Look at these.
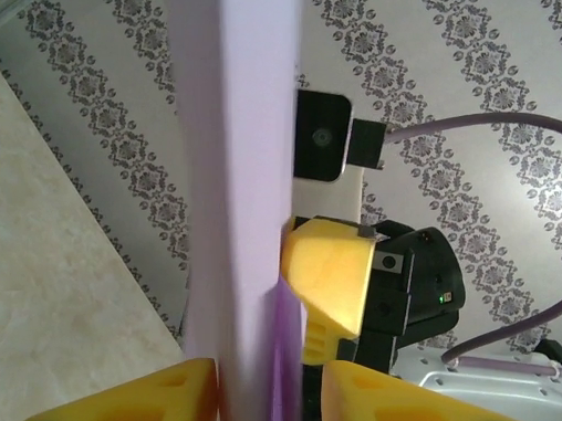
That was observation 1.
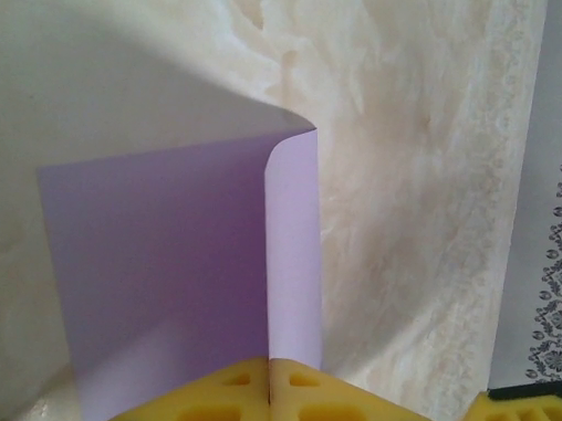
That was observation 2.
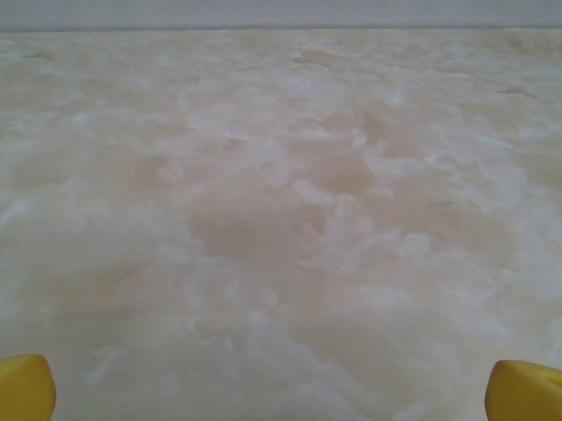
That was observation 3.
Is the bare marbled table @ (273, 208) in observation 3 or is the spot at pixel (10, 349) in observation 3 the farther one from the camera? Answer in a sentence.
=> Checking the bare marbled table @ (273, 208) in observation 3 against the spot at pixel (10, 349) in observation 3, the farther from the camera turns out to be the bare marbled table @ (273, 208) in observation 3.
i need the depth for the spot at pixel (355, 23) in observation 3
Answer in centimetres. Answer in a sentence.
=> In camera coordinates, the spot at pixel (355, 23) in observation 3 has a depth of 42.9cm.
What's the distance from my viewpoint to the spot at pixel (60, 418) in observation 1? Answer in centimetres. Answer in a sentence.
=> From the look of it, the spot at pixel (60, 418) in observation 1 is 6.4cm from the camera.
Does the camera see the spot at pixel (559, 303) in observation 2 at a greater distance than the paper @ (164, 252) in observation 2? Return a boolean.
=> True
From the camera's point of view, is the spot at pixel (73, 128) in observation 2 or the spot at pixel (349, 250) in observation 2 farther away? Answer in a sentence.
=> Measured from the camera, the farther of the spot at pixel (349, 250) in observation 2 and the spot at pixel (73, 128) in observation 2 is the spot at pixel (349, 250) in observation 2.
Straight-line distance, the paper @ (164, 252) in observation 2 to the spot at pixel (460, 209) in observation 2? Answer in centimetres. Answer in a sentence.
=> Taking depth into account, the paper @ (164, 252) in observation 2 and the spot at pixel (460, 209) in observation 2 are 28.1cm apart.
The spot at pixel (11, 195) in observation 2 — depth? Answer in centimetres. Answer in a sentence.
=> Looking through the camera, the spot at pixel (11, 195) in observation 2 is about 7.6cm away.
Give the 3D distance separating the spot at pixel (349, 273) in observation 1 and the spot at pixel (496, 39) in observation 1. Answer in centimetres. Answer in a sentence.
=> The Euclidean distance from the spot at pixel (349, 273) in observation 1 to the spot at pixel (496, 39) in observation 1 measures 62.2cm.
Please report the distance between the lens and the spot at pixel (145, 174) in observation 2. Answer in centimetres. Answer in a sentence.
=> The camera sees the spot at pixel (145, 174) in observation 2 at a depth of 9.8cm.
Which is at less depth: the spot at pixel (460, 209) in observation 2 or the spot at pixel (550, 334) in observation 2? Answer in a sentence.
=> Of the spot at pixel (460, 209) in observation 2 and the spot at pixel (550, 334) in observation 2, nearest the camera position is the spot at pixel (460, 209) in observation 2.
